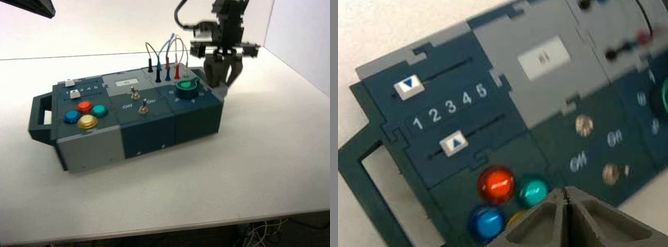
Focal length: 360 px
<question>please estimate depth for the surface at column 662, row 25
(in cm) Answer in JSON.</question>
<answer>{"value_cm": 37.2}</answer>
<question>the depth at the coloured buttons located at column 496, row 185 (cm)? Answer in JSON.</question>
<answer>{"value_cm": 29.1}</answer>
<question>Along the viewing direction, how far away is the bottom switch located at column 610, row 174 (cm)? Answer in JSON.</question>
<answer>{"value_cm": 33.1}</answer>
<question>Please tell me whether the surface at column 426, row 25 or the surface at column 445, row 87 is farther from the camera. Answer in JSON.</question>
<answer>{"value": "surface at column 426, row 25"}</answer>
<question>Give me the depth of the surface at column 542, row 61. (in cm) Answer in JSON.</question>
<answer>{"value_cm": 33.0}</answer>
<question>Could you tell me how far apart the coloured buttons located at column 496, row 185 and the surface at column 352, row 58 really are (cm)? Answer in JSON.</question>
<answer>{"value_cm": 19.2}</answer>
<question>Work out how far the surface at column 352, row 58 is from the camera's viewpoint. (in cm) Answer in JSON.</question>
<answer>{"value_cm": 36.2}</answer>
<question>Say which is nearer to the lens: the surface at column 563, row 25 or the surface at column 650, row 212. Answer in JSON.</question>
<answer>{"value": "surface at column 563, row 25"}</answer>
